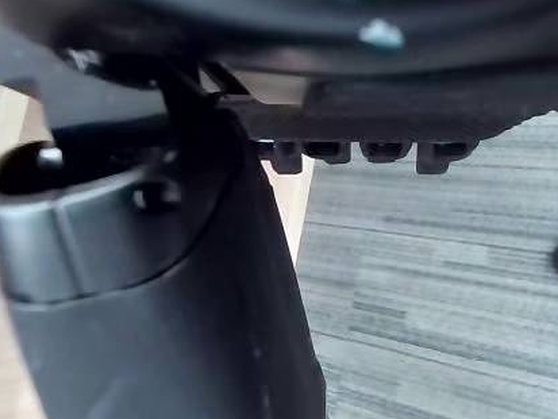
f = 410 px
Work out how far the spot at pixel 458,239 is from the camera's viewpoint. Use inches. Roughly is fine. 22 in
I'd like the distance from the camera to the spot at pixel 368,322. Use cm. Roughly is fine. 61 cm
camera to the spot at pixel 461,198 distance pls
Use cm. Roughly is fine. 57 cm
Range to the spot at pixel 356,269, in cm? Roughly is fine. 63 cm
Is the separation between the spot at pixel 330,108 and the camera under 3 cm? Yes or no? no
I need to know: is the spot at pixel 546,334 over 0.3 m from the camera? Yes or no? yes
